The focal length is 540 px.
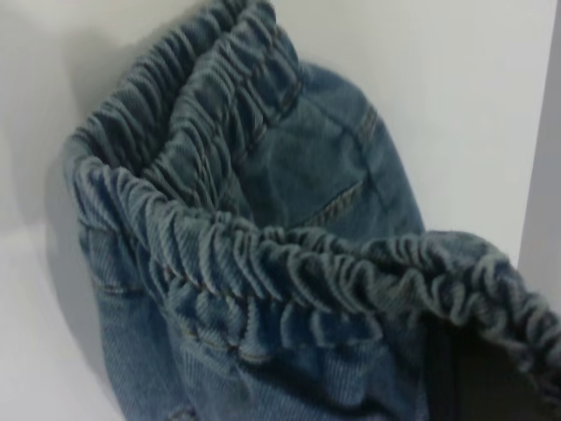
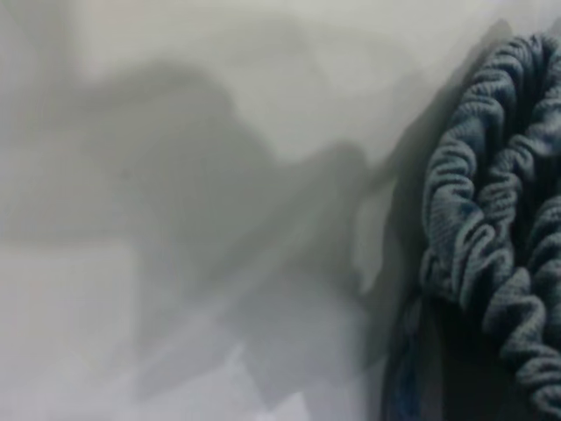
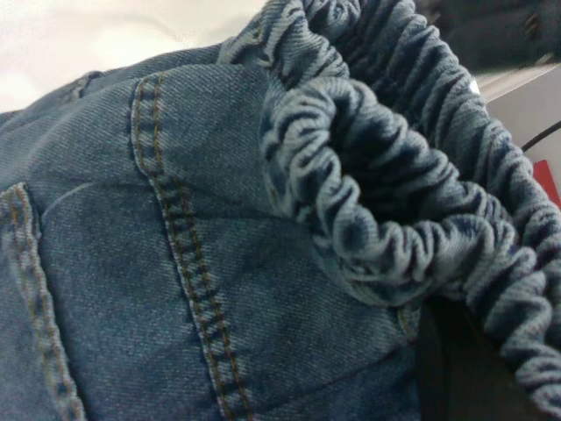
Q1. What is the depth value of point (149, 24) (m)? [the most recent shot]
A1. approximately 0.439 m

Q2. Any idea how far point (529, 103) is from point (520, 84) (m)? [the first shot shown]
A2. approximately 0.029 m

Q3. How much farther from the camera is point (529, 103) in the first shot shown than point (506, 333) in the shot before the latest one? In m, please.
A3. 0.319 m

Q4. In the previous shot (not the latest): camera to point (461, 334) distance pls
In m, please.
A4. approximately 0.112 m

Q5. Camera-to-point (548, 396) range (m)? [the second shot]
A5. approximately 0.100 m

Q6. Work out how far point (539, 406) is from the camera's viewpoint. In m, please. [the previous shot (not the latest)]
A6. approximately 0.102 m

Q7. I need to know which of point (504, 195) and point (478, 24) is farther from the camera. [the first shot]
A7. point (504, 195)

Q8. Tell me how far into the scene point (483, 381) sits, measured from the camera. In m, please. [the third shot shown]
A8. approximately 0.091 m

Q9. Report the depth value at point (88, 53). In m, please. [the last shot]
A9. approximately 0.396 m

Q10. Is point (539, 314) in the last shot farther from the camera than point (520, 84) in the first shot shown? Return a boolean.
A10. false

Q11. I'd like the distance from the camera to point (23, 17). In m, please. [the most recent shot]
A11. approximately 0.372 m

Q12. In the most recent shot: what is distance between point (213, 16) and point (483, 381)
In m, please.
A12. approximately 0.459 m

